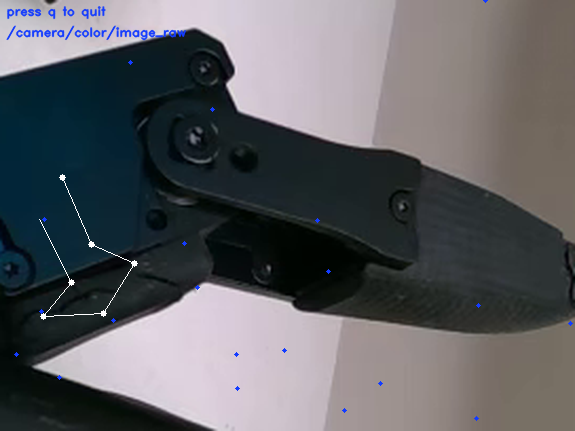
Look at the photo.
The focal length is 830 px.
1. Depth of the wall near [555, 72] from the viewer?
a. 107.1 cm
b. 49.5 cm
a. 107.1 cm
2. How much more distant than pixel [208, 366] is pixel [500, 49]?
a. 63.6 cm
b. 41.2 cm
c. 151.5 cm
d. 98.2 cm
a. 63.6 cm
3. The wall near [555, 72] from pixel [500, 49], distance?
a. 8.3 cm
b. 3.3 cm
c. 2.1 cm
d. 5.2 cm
a. 8.3 cm
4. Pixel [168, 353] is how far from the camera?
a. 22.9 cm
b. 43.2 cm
b. 43.2 cm
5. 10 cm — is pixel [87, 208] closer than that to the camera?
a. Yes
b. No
a. Yes
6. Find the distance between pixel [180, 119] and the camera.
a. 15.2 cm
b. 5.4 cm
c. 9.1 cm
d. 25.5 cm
c. 9.1 cm
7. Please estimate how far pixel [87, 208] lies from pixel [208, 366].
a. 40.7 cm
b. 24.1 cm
a. 40.7 cm
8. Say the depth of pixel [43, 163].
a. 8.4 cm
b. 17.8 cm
a. 8.4 cm
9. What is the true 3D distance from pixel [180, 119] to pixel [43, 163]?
1.6 cm.
